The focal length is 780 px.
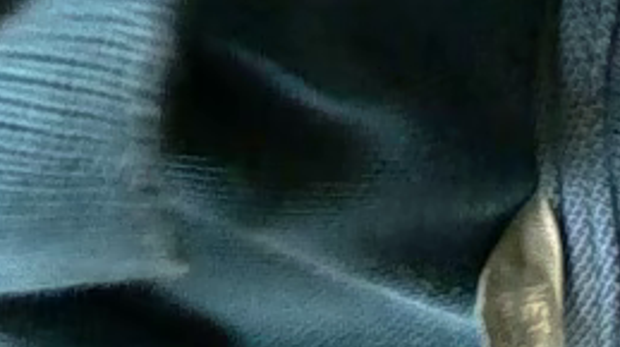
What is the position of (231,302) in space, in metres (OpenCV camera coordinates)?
(-0.011, 0.018, 0.109)

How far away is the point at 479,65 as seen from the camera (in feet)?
0.296

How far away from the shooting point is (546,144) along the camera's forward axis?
0.301 feet

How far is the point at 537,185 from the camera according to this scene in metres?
0.094

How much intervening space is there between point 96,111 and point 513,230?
5.1 cm

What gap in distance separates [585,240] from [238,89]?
1.80 inches

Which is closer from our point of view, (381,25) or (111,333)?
(381,25)

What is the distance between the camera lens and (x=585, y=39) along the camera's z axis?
86 mm

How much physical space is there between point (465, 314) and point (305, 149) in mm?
31

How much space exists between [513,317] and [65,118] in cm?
5.9

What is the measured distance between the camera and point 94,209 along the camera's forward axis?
9.2 centimetres

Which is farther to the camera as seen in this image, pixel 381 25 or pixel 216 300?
pixel 216 300

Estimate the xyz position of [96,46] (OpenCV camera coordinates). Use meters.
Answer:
(-0.022, -0.013, 0.083)

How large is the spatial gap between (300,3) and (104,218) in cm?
3.4

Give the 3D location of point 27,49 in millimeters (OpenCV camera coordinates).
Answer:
(-30, -13, 84)

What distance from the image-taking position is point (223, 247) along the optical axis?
0.338ft

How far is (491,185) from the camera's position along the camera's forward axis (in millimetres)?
94

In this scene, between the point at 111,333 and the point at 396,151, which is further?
the point at 111,333

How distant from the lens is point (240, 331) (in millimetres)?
111

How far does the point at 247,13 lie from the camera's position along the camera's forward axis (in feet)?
0.294

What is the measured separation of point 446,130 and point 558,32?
1.7 cm
